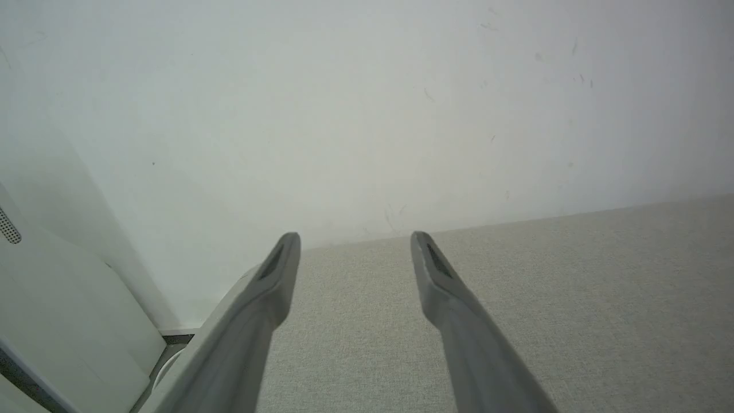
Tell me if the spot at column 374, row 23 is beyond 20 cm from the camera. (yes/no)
yes

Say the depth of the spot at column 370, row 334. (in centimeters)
About 29 cm.

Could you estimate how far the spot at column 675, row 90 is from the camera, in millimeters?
About 483 mm.

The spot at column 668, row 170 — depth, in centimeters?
The spot at column 668, row 170 sits about 55 cm away.

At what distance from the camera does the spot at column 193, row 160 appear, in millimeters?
605 mm.

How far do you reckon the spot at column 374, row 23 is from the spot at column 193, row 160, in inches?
About 18 in apart.

